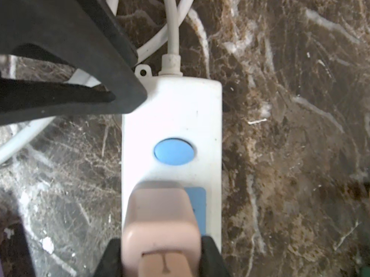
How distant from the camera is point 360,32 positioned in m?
0.172

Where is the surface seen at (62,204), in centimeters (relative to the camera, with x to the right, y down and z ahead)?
(-7.3, 3.6, 14.8)

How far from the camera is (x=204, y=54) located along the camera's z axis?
0.507 feet

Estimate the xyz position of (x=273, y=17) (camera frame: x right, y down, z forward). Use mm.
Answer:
(56, -74, 160)

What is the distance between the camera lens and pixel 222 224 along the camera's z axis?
167 mm

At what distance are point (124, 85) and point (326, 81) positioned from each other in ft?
0.454

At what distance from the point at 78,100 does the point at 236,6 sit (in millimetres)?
115

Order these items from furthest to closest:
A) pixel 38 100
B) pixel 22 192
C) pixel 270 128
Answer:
pixel 270 128 > pixel 22 192 > pixel 38 100

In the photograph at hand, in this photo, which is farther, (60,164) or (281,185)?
(281,185)

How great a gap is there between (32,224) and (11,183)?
0.025m

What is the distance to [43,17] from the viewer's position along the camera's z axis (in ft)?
0.173

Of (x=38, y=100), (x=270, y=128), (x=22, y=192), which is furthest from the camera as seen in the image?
(x=270, y=128)

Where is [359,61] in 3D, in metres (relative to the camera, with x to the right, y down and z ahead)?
(0.115, -0.049, 0.174)

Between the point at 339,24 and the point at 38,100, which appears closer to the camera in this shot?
the point at 38,100

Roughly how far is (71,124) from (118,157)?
3.4cm

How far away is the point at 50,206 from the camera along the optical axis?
146mm

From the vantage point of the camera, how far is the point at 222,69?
15.8 cm

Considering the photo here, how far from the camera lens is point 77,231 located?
0.151m

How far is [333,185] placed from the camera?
0.179m

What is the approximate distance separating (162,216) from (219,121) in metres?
0.060

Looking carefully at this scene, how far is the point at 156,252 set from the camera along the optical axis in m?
0.080

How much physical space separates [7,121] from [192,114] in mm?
79

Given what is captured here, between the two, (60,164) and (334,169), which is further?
(334,169)
